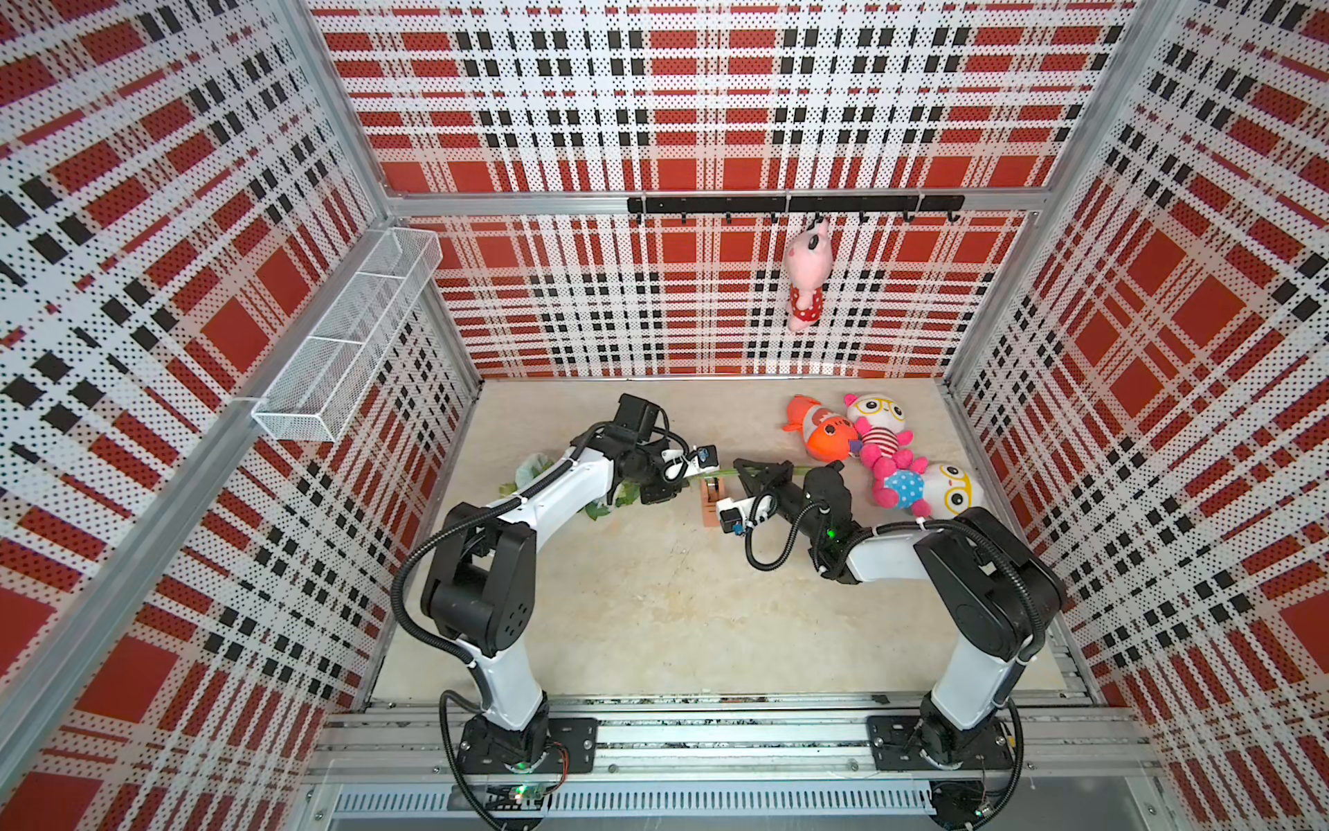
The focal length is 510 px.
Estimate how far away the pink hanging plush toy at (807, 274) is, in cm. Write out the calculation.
Opposite edges: (807, 226), (807, 323)
Real size ≈ 18.0 cm
Size in the image = 323 - 226 = 97 px
Depth = focal length * real size / size in the image = 510 * 18.0 / 97 = 94.6 cm
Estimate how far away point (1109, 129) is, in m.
0.809
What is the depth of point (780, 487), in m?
0.818
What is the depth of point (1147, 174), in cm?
74.7
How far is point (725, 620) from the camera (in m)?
0.871
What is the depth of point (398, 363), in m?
0.985
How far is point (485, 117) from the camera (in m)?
0.820
